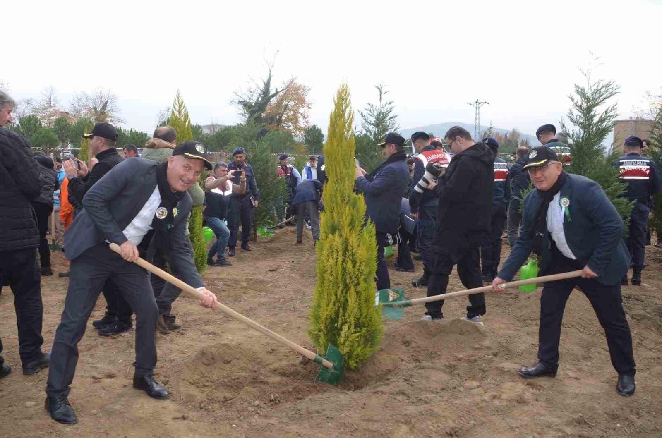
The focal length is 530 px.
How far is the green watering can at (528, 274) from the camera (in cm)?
562.1
